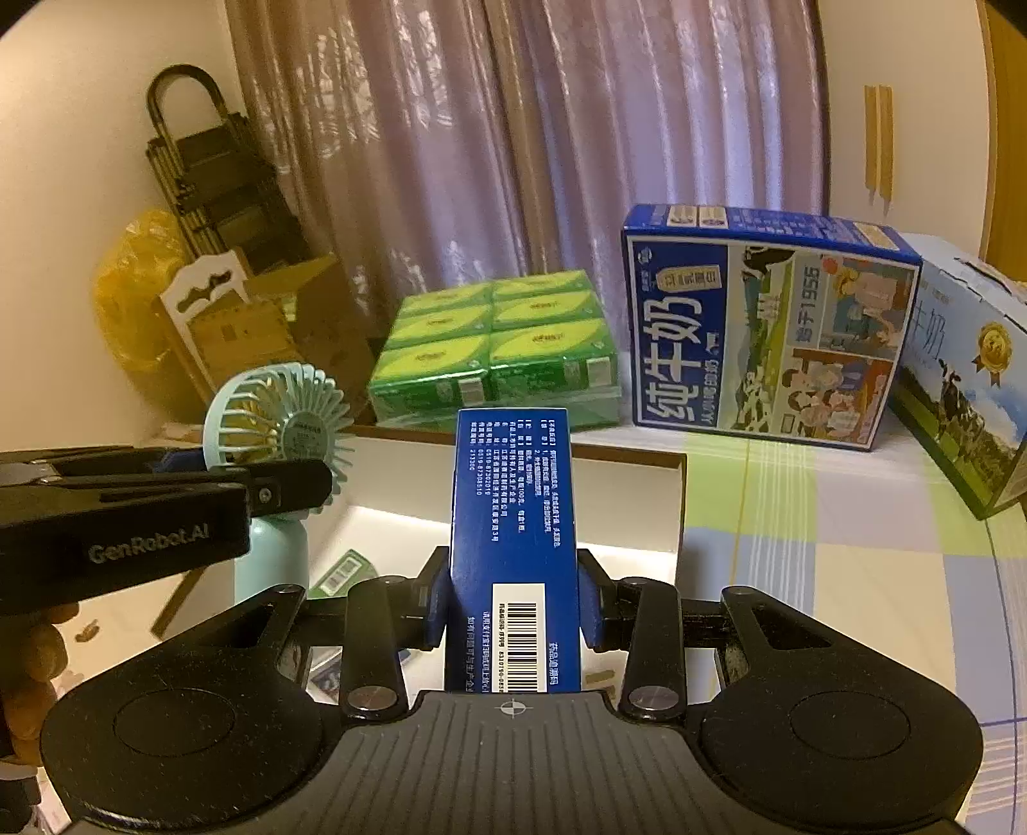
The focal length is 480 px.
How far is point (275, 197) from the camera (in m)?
1.54
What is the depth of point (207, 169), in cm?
124.5
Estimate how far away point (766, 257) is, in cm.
34.9
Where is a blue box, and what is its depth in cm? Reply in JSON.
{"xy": [511, 627], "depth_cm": 11.9}
